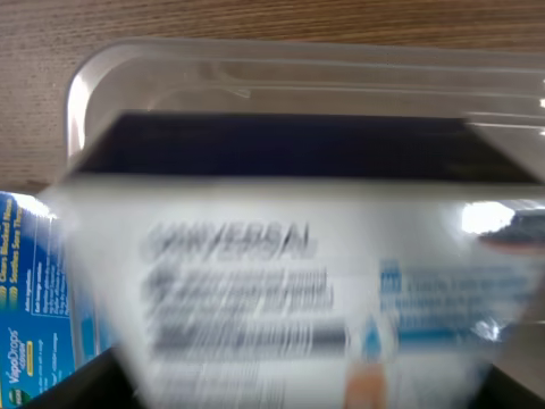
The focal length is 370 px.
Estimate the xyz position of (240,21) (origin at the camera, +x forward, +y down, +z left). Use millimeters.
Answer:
(187, -93, 16)

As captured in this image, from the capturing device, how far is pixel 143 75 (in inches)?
7.58

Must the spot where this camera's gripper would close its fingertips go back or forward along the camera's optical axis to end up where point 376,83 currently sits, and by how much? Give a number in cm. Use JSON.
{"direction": "forward", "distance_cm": 9.3}

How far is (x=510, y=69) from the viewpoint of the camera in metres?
0.185

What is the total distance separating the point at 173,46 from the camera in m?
0.190

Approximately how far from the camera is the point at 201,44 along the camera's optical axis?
0.189m

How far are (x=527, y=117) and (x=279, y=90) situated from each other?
13.3 centimetres

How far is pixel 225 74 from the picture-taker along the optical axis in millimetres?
191

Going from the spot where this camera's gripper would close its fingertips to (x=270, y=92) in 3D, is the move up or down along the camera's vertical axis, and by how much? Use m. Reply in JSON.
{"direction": "up", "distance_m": 0.092}

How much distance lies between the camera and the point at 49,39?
192mm

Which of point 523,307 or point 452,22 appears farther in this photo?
point 523,307

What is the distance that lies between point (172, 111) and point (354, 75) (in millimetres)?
96

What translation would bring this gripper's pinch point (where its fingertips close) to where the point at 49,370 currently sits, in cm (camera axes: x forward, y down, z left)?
(8.9, 4.7, 11.3)

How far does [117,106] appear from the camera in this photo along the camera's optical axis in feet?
0.640

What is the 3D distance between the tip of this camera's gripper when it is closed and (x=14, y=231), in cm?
14.7

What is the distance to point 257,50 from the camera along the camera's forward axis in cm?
18.8

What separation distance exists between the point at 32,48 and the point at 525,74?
10.02 inches

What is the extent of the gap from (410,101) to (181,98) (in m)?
0.119

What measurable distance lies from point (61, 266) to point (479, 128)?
0.720 feet

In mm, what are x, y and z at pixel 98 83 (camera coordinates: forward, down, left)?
(194, -62, 89)

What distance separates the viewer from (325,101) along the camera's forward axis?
0.191 m

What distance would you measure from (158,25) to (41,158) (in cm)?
9.3

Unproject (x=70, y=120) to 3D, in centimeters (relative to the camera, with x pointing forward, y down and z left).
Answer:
(19.7, -4.3, 10.5)
